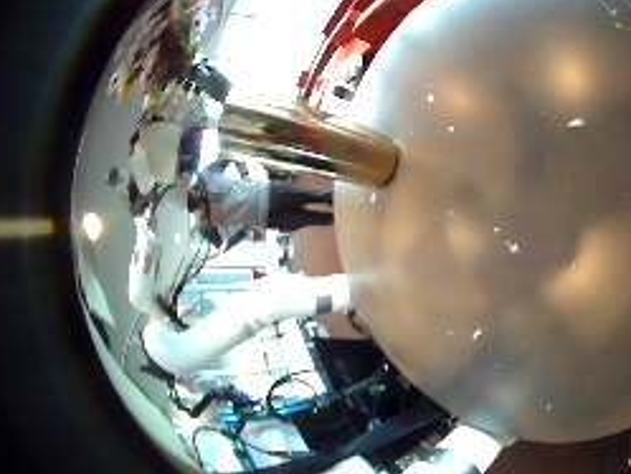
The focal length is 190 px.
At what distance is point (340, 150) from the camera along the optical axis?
0.877ft

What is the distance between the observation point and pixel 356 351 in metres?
0.529

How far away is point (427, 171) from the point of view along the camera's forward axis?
0.229 m

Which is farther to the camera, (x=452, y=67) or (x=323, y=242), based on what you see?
(x=323, y=242)

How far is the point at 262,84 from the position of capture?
3851 millimetres

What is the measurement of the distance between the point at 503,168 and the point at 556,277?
0.129 metres

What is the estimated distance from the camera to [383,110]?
0.337 meters

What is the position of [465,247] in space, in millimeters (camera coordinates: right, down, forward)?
(168, 16, 174)

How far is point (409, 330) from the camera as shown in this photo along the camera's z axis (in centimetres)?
27.7

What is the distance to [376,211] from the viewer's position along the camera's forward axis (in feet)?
1.177

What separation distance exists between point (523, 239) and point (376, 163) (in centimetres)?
24.3

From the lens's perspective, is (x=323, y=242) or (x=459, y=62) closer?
(x=459, y=62)

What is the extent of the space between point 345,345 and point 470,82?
2.201ft

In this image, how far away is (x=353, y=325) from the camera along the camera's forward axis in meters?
0.600

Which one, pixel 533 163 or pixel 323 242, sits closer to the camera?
pixel 533 163

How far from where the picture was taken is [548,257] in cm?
8.0

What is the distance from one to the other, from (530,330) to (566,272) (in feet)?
0.240

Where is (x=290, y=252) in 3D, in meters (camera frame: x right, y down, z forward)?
(-0.600, 0.353, 4.790)

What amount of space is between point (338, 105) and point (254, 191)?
1.009 meters

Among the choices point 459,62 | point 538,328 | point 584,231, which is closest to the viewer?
point 584,231

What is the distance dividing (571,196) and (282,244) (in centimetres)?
520.2

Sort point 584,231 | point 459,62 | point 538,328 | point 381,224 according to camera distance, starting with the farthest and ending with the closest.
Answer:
point 381,224 → point 459,62 → point 538,328 → point 584,231

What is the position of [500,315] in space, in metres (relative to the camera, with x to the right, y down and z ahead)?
(0.181, 0.095, 0.129)
